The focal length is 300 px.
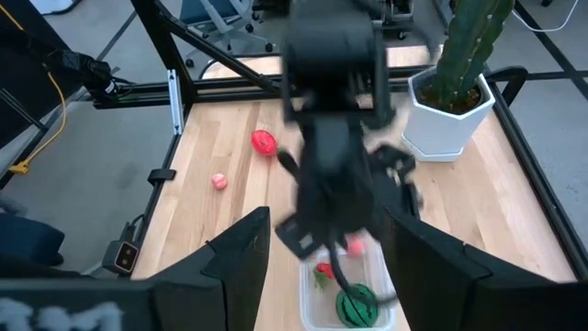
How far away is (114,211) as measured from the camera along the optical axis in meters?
1.606

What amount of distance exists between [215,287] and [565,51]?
2829 millimetres

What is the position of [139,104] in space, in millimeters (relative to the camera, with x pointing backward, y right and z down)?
(-806, -423, -171)

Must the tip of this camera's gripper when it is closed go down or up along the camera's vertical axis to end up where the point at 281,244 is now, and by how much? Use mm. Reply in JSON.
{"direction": "down", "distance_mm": 117}

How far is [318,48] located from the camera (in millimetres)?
214

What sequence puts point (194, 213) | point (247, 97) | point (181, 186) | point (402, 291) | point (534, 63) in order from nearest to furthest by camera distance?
point (402, 291) < point (194, 213) < point (181, 186) < point (247, 97) < point (534, 63)

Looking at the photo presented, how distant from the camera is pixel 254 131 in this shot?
642mm

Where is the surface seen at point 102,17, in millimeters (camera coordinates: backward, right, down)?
(-3066, -2002, -1564)

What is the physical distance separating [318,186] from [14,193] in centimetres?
232.4

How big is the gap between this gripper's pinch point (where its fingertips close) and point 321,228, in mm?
115

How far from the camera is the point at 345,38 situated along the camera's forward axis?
21.2 centimetres

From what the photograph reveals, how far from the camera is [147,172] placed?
1740 millimetres

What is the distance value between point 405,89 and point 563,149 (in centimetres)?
142.1

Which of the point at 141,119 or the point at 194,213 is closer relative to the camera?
the point at 194,213

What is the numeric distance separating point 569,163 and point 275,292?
1.768 metres

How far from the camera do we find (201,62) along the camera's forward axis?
2.305m

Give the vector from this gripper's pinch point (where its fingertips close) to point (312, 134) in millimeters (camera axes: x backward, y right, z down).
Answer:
(-116, 3, -43)

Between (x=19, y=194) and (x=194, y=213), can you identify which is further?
(x=19, y=194)

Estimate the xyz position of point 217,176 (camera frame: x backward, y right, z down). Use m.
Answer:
(-0.603, -0.157, 0.017)

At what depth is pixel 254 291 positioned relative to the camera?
0.083 meters

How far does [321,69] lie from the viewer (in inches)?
8.60

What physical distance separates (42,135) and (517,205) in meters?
2.645

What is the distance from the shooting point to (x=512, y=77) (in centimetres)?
67.2

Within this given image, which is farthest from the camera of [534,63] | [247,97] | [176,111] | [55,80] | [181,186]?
[55,80]

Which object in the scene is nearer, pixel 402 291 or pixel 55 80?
pixel 402 291

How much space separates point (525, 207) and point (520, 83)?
1.110ft

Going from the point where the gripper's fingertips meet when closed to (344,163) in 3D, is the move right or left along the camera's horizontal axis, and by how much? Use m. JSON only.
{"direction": "right", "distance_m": 0.022}
